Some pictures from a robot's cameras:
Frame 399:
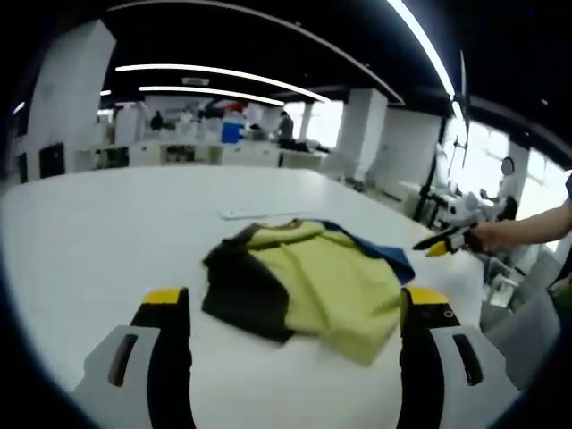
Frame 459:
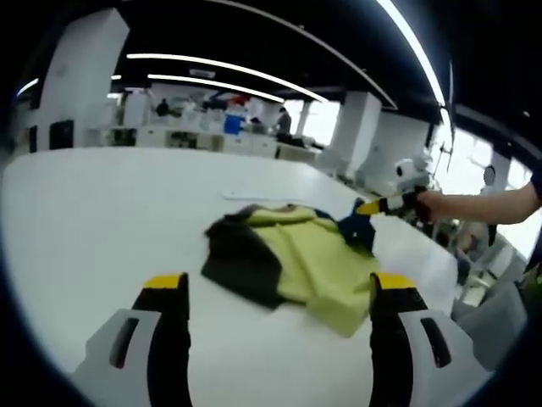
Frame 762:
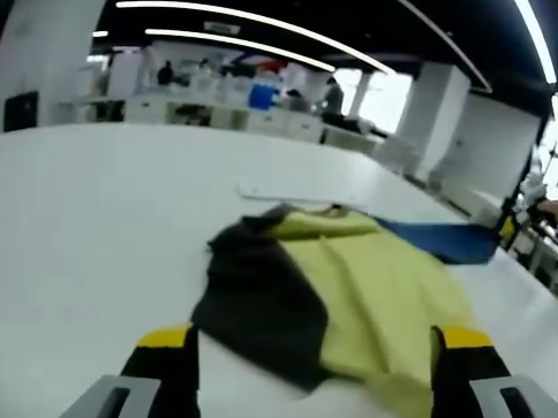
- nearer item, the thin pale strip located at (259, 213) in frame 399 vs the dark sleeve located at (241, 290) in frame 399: dark sleeve
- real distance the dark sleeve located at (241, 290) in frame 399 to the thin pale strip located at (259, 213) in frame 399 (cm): 29.8
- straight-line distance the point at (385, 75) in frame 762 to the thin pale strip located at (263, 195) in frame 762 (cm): 555.0
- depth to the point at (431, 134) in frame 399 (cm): 321.1
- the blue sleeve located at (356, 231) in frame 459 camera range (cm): 36.3
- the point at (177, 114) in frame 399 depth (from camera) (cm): 455.0
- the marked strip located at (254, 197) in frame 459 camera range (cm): 53.5
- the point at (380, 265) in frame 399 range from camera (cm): 35.8
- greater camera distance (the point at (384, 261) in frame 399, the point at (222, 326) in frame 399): point at (384, 261) in frame 399
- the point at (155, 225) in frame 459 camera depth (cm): 29.0
